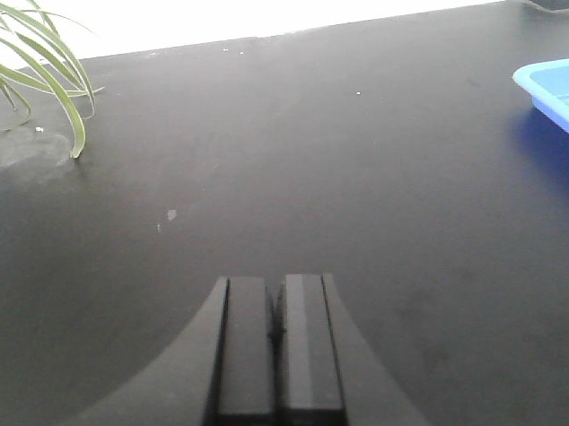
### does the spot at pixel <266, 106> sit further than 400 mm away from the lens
yes

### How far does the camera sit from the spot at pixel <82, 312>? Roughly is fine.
approximately 296 mm

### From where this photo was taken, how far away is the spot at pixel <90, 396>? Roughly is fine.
approximately 244 mm

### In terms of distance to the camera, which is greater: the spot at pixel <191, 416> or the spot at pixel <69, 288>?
the spot at pixel <69, 288>

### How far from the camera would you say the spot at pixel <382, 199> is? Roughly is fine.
approximately 357 mm

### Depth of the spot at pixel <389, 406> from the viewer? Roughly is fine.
approximately 72 mm

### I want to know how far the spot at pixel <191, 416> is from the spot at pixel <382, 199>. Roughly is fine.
approximately 308 mm

